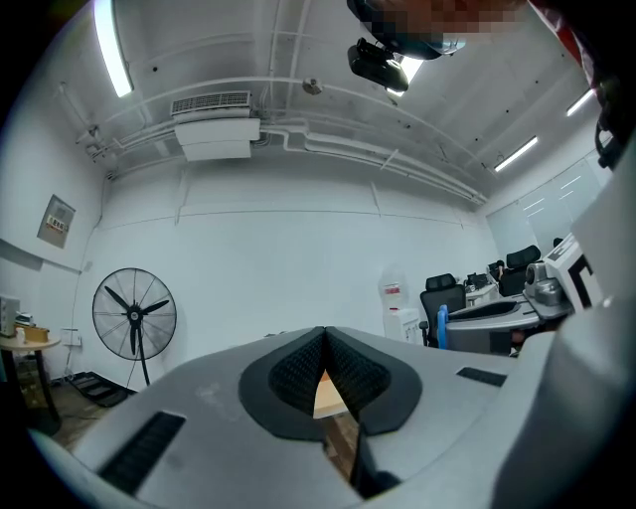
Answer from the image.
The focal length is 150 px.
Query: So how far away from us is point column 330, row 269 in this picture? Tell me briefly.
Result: Point column 330, row 269 appears at a camera distance of 5.0 ft.
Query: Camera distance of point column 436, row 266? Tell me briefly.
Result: Point column 436, row 266 is at a depth of 6.4 ft.
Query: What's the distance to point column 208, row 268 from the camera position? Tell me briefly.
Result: The camera is separated from point column 208, row 268 by 4.0 ft.
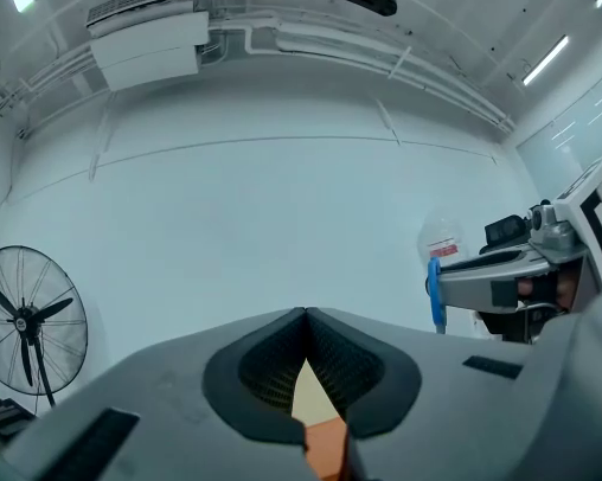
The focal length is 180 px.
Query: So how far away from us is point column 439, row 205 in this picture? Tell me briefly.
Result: Point column 439, row 205 appears at a camera distance of 4.1 ft.
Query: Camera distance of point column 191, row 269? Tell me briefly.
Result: Point column 191, row 269 is at a depth of 2.7 ft.
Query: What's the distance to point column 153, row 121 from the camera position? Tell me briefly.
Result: The camera is separated from point column 153, row 121 by 3.1 ft.
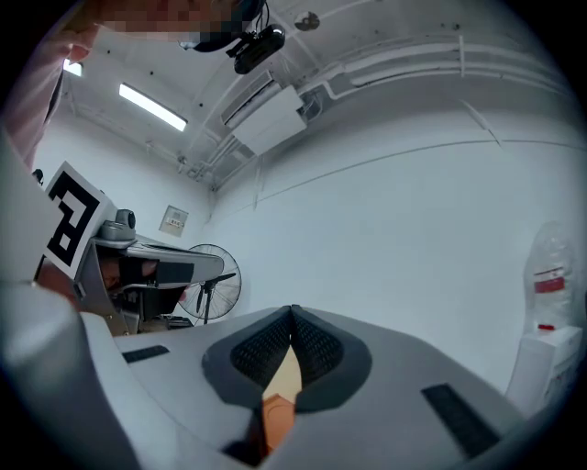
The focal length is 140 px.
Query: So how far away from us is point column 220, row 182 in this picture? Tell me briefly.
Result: Point column 220, row 182 appears at a camera distance of 8.5 ft.
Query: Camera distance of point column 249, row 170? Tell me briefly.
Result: Point column 249, row 170 is at a depth of 7.1 ft.
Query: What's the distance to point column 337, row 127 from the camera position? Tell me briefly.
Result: The camera is separated from point column 337, row 127 by 4.2 ft.
